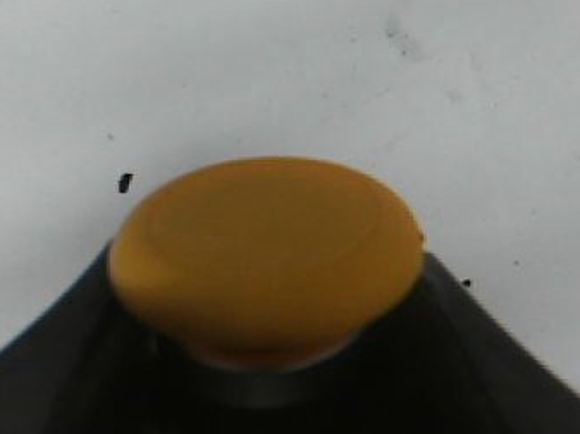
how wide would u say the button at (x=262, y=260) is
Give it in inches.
1.4 inches

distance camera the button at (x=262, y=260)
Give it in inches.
3.8 inches

